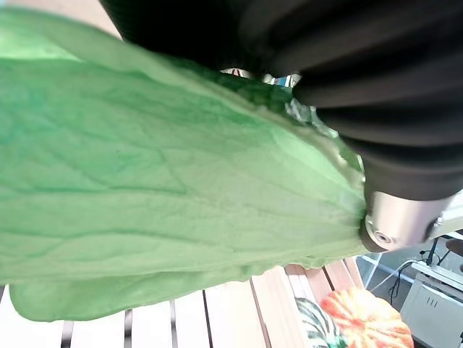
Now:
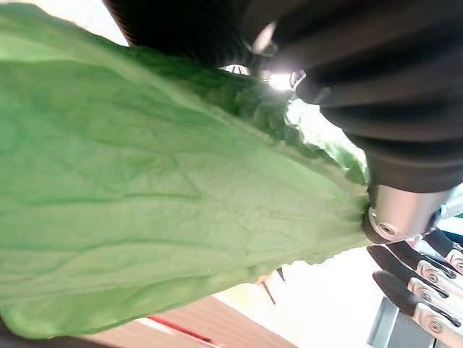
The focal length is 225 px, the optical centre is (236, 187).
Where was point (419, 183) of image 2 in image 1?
on the gripper
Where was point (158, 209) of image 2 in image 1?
moved
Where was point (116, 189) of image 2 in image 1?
moved
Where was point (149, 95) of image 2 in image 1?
moved
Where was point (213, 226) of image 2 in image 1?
moved
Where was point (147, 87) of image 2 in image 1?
moved
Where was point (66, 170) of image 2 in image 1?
moved
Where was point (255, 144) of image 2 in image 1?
moved
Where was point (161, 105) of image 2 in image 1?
moved
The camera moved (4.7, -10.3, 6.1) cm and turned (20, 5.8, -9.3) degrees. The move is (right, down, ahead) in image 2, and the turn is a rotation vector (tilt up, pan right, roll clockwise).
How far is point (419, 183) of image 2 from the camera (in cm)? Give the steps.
In image 1: it moves with the camera, so can't triangulate
Depth ≈ 6.7 cm
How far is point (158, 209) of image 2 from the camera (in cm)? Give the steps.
In image 1: it moved, so can't triangulate
Depth ≈ 7.8 cm
